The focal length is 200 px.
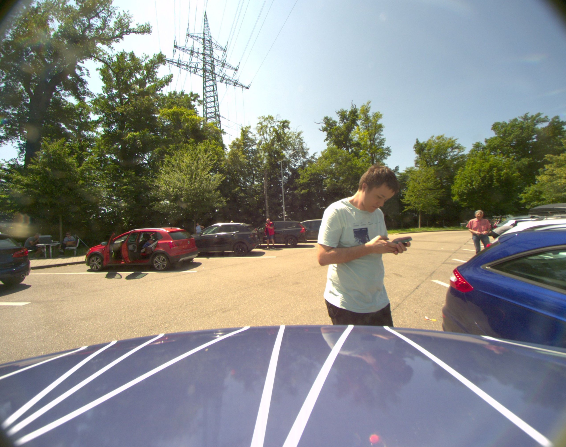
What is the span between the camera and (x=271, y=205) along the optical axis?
26929mm

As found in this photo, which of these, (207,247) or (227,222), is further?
(227,222)

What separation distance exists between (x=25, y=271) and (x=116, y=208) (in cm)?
1567

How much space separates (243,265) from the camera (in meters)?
8.05

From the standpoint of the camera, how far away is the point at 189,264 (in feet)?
27.1

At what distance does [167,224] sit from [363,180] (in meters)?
24.9

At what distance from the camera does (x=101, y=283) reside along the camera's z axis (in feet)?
20.1

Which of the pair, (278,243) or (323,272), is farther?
(278,243)

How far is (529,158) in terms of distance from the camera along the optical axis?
44347mm

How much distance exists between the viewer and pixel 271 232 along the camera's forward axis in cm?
1180

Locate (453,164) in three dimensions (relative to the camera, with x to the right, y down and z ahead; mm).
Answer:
(32744, -11334, 38884)

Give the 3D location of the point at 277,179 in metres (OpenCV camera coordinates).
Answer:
(-0.80, -6.26, 28.99)

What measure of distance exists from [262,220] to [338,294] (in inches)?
1045

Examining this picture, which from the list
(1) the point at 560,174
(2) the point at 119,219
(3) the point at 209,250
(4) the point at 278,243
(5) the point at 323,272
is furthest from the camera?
(2) the point at 119,219

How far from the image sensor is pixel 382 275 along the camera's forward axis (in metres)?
1.20

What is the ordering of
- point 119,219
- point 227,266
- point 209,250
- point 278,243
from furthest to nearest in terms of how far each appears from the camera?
point 119,219
point 278,243
point 209,250
point 227,266

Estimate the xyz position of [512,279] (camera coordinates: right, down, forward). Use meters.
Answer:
(1.67, 0.41, 1.47)

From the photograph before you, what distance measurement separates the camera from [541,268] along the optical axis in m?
1.33

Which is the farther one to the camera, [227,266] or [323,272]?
[227,266]

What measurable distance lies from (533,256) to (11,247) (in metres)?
10.0

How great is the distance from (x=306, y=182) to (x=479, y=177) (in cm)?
2047

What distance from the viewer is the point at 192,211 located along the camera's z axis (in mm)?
17361

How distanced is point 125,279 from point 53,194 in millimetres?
9642
